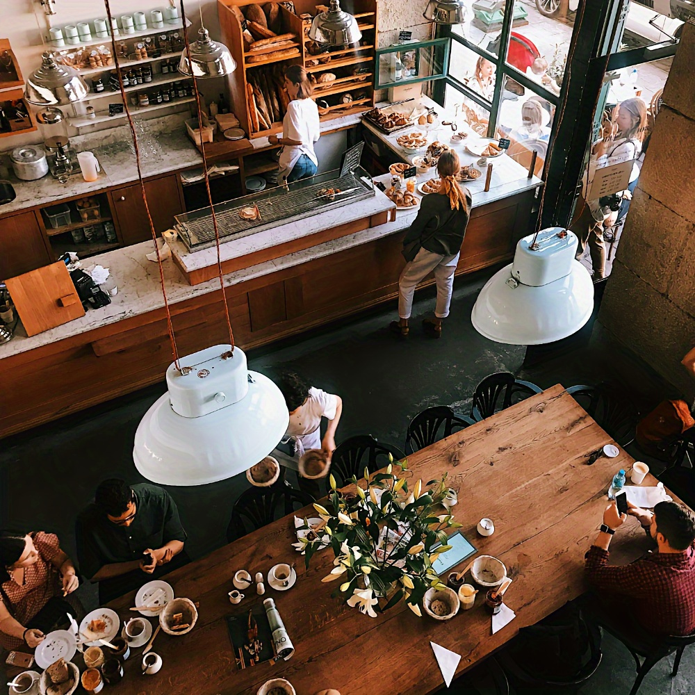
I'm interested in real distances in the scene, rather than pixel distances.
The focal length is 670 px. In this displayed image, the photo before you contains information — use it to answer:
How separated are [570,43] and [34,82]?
3.77 meters

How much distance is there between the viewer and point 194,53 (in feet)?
13.5

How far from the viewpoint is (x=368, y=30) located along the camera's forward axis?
6254 mm

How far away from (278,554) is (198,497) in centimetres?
131

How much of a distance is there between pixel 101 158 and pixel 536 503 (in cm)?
465

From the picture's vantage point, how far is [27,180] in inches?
221

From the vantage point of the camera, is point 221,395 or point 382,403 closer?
point 221,395

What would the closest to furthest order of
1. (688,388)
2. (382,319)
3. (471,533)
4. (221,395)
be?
(221,395) → (471,533) → (688,388) → (382,319)

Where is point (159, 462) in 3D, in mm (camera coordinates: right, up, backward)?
(-597, -365, -2137)

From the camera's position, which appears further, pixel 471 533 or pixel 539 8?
pixel 539 8

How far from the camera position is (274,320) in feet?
17.8

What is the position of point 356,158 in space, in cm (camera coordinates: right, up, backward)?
(7, 150, -536)

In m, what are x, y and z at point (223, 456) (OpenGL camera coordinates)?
(-0.39, -0.35, -2.12)

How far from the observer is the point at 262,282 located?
5.08 meters

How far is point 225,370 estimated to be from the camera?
2.09 m

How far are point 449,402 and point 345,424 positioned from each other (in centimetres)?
81

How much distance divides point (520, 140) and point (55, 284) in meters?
4.16

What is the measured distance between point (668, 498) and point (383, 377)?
2317mm

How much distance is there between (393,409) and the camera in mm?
5043

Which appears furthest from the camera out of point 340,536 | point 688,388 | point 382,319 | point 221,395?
point 382,319

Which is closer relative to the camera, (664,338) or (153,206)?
(664,338)

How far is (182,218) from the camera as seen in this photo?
4996mm

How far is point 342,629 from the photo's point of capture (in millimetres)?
3082
